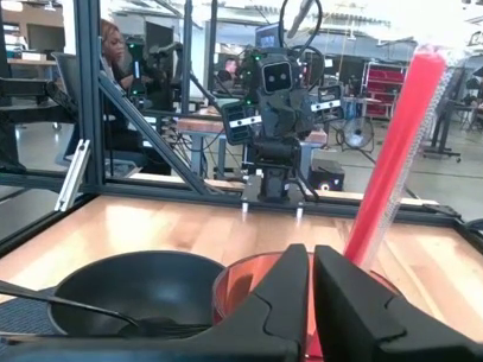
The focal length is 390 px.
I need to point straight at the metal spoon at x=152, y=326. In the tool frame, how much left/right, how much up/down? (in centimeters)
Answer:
It's 11.9 centimeters left and 17.6 centimeters down in the gripper's frame.
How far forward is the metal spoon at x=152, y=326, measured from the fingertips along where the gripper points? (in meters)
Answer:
0.195 meters in the pointing direction.
